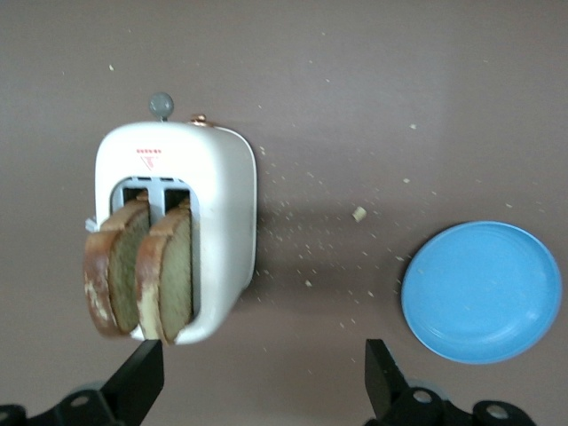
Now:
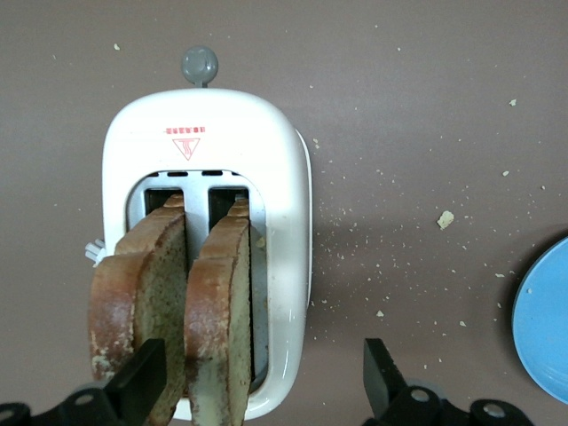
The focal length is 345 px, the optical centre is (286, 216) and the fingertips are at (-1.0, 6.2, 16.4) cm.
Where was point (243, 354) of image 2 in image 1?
[181, 296]
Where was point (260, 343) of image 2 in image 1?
[197, 292]
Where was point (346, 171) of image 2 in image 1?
[285, 173]
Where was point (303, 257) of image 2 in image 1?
[226, 237]
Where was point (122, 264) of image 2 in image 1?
[102, 236]
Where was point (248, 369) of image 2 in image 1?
[188, 308]
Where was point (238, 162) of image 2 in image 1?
[182, 173]
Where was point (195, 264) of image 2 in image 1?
[145, 237]
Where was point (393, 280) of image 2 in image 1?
[319, 258]
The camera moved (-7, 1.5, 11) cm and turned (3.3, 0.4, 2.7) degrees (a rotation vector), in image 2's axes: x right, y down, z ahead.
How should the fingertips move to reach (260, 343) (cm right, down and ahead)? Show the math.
In image 1: (197, 292)
Lens distortion: small
Corrected for the turn = (197, 292) rotated by (-3.3, -0.4, -2.7) degrees = (197, 318)
Shift in x = 197 − 260 = -63 px
Pixels from centre = 197 − 286 = -89 px
Depth = (focal length × move right − pixels from centre × move ahead) ÷ shift = (345 × (-7) − (-89) × 11) ÷ (-63) = (-2415 − (-979)) ÷ (-63) = -1436 ÷ (-63) = 22.8 cm
Right of the camera = (x − centre x) × depth ÷ focal length = (260 − 286) × 22.8 ÷ 345 = -1.7 cm
Down from the camera = (y − centre y) × depth ÷ focal length = (343 − 216) × 22.8 ÷ 345 = 8.4 cm
Offset = (right, down, depth) − fingertips = (-1.7, 8.4, 22.8) − (-1.0, 6.2, 16.4) = (-0.7, 2.2, 6.4) cm
Between the fingers? no
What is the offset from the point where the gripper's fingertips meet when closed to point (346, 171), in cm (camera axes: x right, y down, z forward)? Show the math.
In image 1: (285, 173)
Lens distortion: small
Corrected for the turn = (285, 173) rotated by (-3.3, -0.4, -2.7) degrees = (281, 193)
Shift in x = 281 − 346 = -65 px
Pixels from centre = 281 − 286 = -5 px
Depth = (focal length × move right − pixels from centre × move ahead) ÷ shift = (345 × (-7) − (-5) × 11) ÷ (-65) = (-2415 − (-55)) ÷ (-65) = -2360 ÷ (-65) = 36.3 cm
Right of the camera = (x − centre x) × depth ÷ focal length = (346 − 286) × 36.3 ÷ 345 = 6.3 cm
Down from the camera = (y − centre y) × depth ÷ focal length = (171 − 216) × 36.3 ÷ 345 = -4.7 cm
Offset = (right, down, depth) − fingertips = (6.3, -4.7, 36.3) − (-1.0, 6.2, 16.4) = (7.3, -10.9, 19.9) cm
Between the fingers? no
